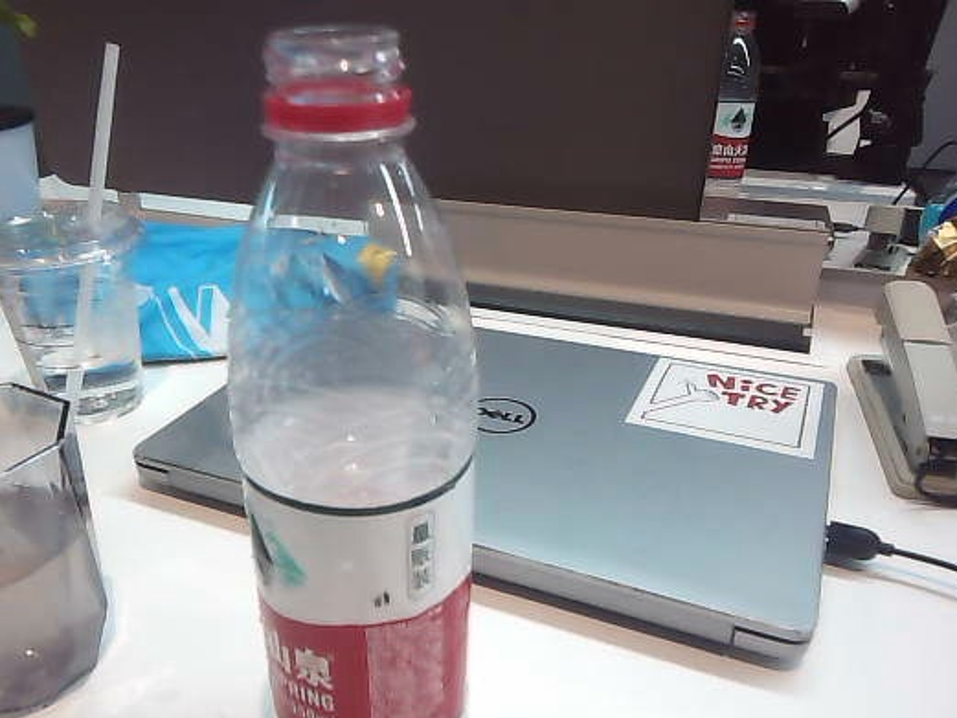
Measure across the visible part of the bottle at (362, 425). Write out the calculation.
Real size ≈ 6.0 cm
Opposite edges: (232, 425), (474, 425)
Apparent size = 474 - 232 = 242 px
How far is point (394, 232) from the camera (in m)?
0.179
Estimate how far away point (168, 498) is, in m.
0.427
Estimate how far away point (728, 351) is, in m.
0.552
